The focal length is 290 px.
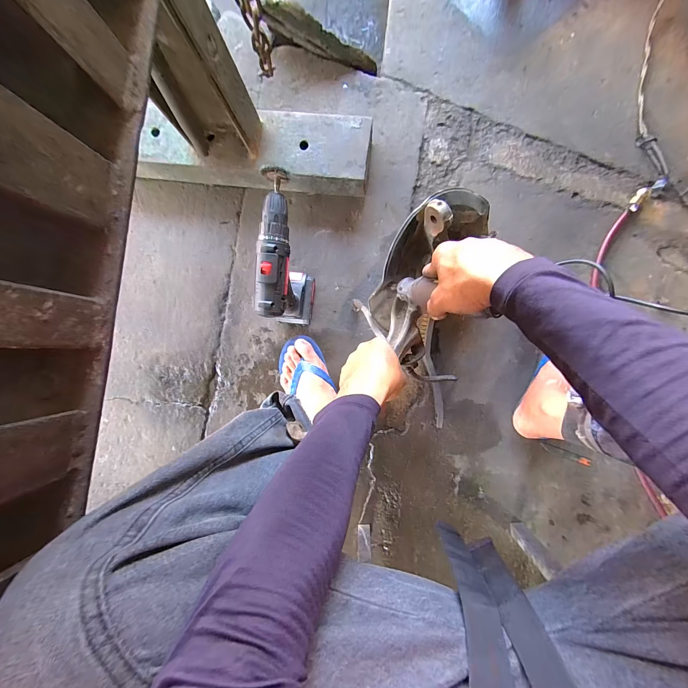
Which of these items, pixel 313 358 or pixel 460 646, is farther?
pixel 313 358

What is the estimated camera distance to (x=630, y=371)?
0.181m

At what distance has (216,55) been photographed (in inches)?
16.57

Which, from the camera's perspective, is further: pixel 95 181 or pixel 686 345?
pixel 95 181

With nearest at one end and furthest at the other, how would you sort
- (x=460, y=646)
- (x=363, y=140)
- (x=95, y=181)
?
1. (x=95, y=181)
2. (x=460, y=646)
3. (x=363, y=140)

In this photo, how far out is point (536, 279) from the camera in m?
0.225

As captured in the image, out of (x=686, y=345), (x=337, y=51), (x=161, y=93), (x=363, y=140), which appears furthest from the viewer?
(x=337, y=51)

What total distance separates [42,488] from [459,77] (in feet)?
3.028

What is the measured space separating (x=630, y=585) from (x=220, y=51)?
2.548ft

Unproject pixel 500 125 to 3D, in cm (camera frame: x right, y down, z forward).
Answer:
(33.3, -46.6, 62.2)

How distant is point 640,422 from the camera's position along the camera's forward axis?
17.8 cm

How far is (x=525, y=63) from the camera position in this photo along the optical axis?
24.50 inches

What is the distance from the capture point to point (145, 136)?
0.617 m

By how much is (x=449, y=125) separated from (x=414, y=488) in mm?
780

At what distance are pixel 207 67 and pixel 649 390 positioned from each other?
60.8cm

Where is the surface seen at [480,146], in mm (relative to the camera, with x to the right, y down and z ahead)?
(293, -422, 626)

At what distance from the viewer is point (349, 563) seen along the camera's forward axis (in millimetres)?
283

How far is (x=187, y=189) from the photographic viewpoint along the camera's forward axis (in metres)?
0.682

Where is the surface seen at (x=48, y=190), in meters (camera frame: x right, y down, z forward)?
(-0.191, -0.099, 0.190)

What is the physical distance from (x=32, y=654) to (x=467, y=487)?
64.1 centimetres

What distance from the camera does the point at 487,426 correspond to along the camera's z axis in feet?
1.990

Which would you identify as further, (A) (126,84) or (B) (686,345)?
(A) (126,84)

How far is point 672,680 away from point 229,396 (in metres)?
0.673
